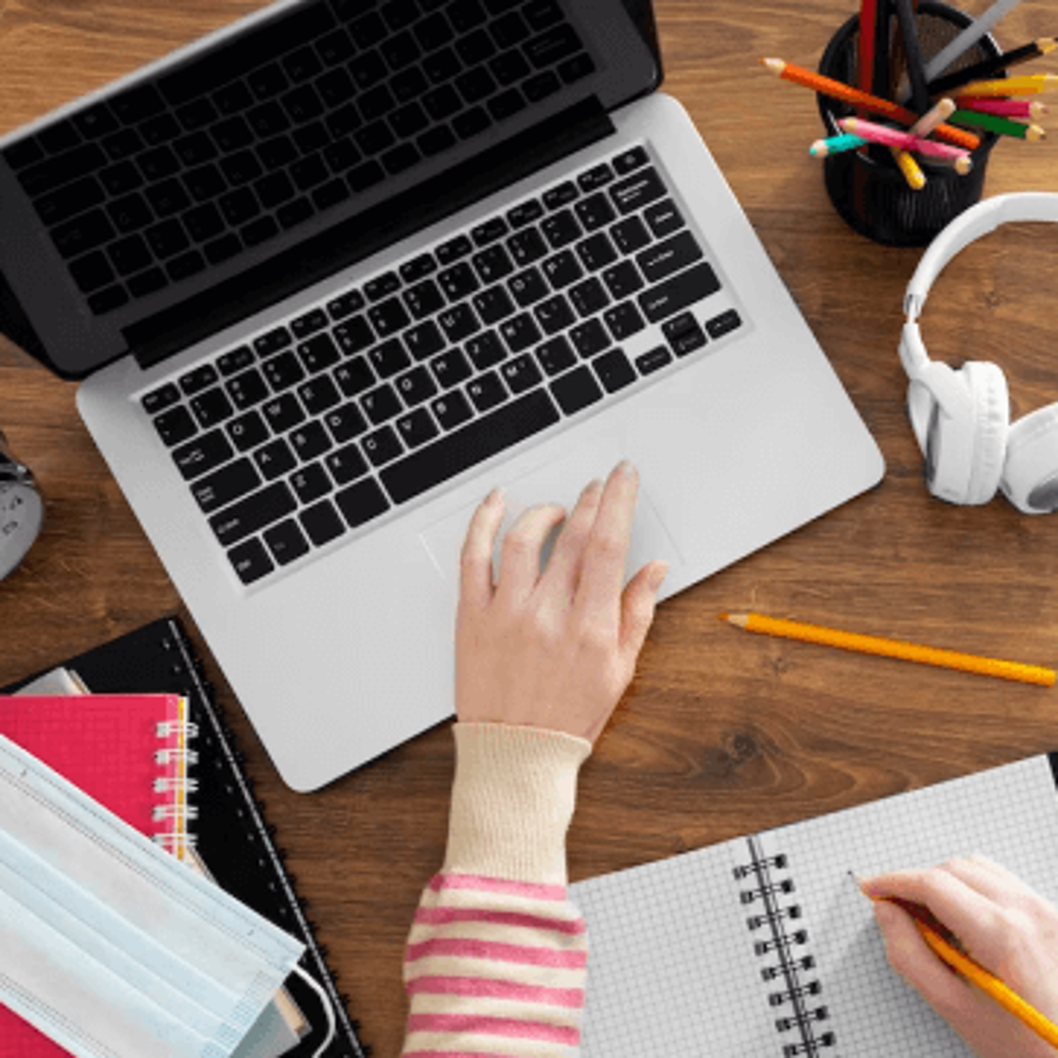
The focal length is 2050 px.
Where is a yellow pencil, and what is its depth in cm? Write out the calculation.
Position in the image: (893, 648)
Endpoints: (721, 616), (1056, 677)
Span in pixels = sqrt((1056 - 721)^2 + (677 - 616)^2) = 341 px
Actual span: about 16.6 cm
Distance from the camera = focal length * actual span / span in pixels = 2050 * 16.6 / 341 = 99.8 cm
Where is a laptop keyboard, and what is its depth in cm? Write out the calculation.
Position in the image: (438, 365)
Endpoints: (193, 488), (695, 237)
Span in pixels = sqrt((695 - 193)^2 + (488 - 237)^2) = 561 px
Actual span: about 27.1 cm
Distance from the camera = focal length * actual span / span in pixels = 2050 * 27.1 / 561 = 99.0 cm
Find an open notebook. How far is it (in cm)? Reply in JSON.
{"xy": [800, 1056], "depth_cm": 97.3}
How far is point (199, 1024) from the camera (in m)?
0.96
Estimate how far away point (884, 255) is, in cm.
102.3
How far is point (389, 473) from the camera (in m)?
0.99
